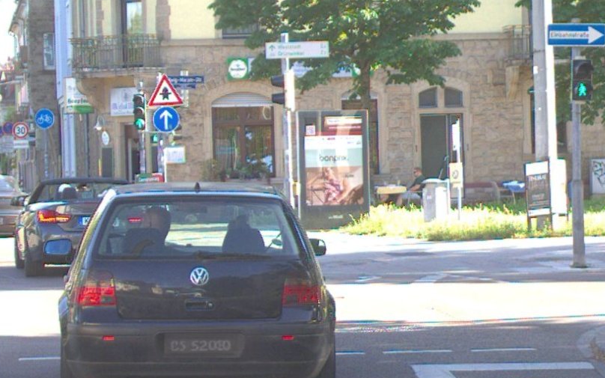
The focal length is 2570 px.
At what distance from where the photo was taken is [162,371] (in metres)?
14.9

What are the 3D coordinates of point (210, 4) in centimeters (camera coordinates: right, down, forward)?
(-266, -526, 7399)

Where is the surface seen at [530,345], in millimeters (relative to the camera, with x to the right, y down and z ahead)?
(1801, 1227, 20252)

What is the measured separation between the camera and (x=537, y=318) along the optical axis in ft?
76.5

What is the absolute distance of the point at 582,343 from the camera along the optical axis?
2056cm

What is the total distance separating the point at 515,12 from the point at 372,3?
40.8 feet

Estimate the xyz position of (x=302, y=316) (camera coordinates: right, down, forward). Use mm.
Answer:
(0, 742, 15061)

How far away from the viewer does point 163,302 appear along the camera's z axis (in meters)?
14.9

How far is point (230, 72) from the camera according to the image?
62969 millimetres

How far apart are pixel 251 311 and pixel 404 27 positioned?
153 ft

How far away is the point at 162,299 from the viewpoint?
49.0 feet

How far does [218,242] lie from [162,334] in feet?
2.12

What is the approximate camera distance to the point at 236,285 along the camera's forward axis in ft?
49.1

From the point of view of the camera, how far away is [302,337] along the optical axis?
585 inches

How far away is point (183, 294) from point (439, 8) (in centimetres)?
4618

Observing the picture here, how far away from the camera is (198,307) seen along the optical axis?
48.8 feet
